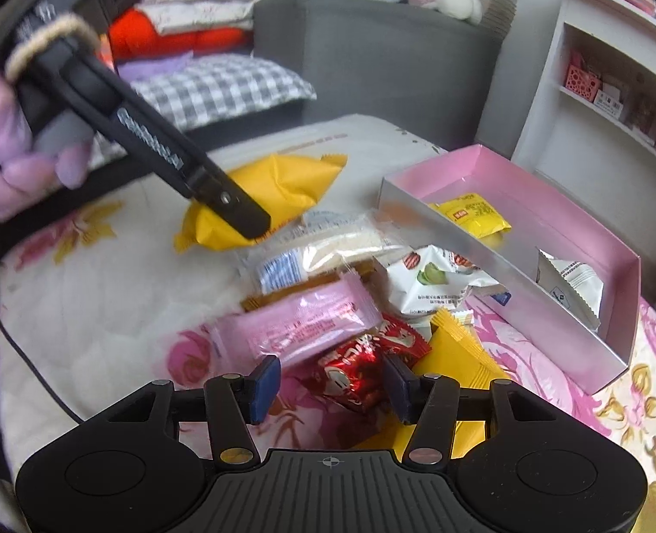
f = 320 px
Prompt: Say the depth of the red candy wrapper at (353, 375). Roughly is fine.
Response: approx. 16 centimeters

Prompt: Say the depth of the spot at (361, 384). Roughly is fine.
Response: approx. 16 centimeters

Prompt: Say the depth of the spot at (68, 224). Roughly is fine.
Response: approx. 27 centimeters

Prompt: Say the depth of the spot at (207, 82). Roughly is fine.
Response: approx. 39 centimeters

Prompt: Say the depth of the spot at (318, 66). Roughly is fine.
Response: approx. 49 centimeters

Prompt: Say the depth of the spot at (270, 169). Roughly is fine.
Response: approx. 19 centimeters

